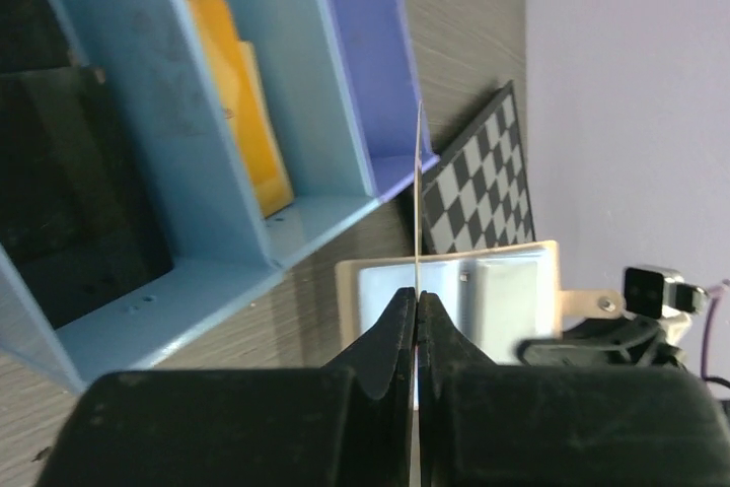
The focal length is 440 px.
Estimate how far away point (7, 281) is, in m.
0.110
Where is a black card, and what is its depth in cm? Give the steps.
Position in the image: (73, 218)
Endpoints: (22, 73), (103, 305)
Size in the image = sqrt((103 - 22)^2 + (305 - 73)^2) = 246 px
True size ≈ 8.3 cm
Depth = focal length * true size / size in the image = 440 * 8.3 / 246 = 14.8 cm
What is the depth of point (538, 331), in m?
0.307
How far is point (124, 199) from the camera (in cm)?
17.1
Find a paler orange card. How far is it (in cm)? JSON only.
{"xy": [249, 126], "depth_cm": 21.8}
